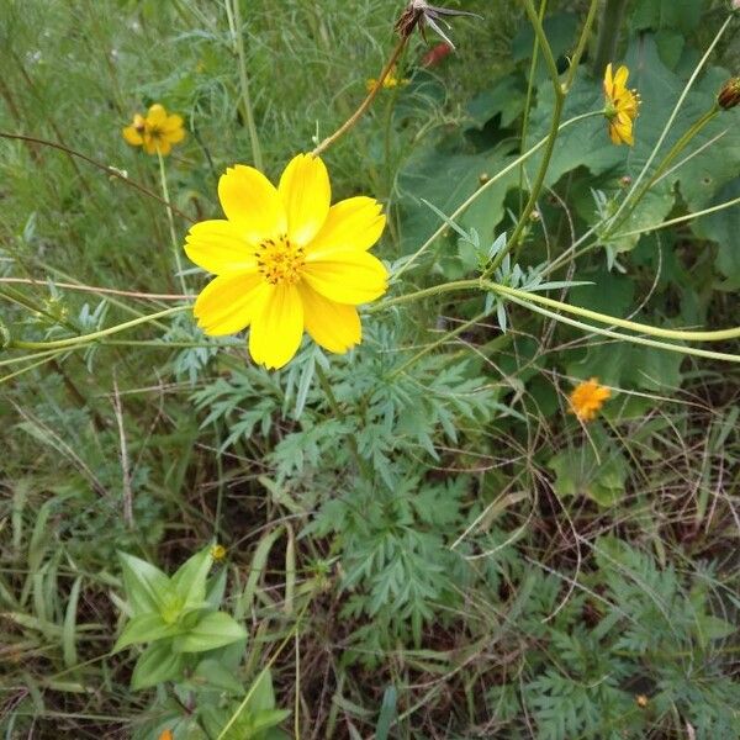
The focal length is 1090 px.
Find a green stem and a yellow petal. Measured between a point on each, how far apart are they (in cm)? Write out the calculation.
Green stem: at (485, 189), depth ≈ 35.7 cm
Yellow petal: at (305, 196), depth ≈ 31.9 cm
Offset across the image ≈ 5.7 cm
Depth offset = 35.7 − 31.9 = 3.8 cm
Distance = √(offset across the image² + depth offset²) = √(5.7² + 3.8²) = 6.9 cm
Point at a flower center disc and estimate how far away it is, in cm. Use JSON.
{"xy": [280, 260], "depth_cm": 32.1}
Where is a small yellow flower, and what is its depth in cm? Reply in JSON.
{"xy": [286, 260], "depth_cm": 32.1}
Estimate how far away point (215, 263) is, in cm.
32.0
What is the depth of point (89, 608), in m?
0.490
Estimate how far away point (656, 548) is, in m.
0.472
